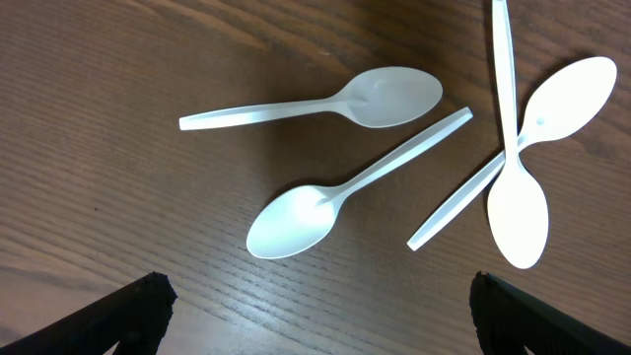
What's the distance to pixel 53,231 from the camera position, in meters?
Roughly 0.213m from the viewpoint.
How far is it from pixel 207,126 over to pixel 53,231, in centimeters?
approx 12.6cm
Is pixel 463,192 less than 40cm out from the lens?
Yes.
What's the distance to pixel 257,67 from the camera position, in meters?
Somewhere near 0.211m.
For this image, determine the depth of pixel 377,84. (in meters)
Approximately 0.204m.
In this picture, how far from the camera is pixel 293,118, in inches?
It's about 8.3in away.
